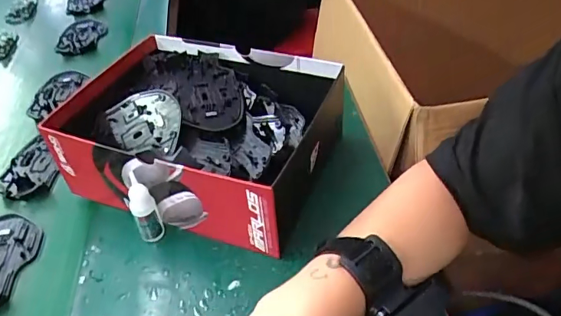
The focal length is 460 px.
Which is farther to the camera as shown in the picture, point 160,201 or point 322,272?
point 160,201

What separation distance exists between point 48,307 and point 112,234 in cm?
8.2

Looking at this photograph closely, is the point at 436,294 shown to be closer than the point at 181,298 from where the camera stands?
Yes

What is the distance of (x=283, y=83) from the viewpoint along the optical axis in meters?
0.507

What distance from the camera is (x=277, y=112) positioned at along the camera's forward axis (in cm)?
46.6

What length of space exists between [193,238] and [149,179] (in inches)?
2.80

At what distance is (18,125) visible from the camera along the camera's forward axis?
1.930 feet

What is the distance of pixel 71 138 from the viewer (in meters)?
0.409

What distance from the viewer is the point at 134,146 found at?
1.501ft

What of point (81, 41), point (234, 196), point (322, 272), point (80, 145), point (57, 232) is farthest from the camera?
point (81, 41)

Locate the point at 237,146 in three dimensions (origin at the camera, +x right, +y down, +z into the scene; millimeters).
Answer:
(-42, -11, 456)

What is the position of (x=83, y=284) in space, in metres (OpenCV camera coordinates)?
(-0.170, 0.109, 0.401)

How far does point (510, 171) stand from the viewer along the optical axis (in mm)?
330

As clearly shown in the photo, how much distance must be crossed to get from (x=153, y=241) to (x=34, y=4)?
0.643 metres

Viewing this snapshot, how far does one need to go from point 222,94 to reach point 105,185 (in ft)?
0.489

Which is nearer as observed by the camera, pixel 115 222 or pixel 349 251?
pixel 349 251

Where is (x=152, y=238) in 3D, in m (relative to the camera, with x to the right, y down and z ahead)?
(-0.118, 0.074, 0.428)

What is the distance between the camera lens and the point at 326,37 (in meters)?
0.881

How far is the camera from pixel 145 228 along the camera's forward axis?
418mm

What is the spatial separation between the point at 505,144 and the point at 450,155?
61mm

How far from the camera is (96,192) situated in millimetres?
458

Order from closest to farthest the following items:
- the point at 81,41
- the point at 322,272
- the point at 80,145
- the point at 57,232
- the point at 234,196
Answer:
the point at 322,272, the point at 234,196, the point at 80,145, the point at 57,232, the point at 81,41

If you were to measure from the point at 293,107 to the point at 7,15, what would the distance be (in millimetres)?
641
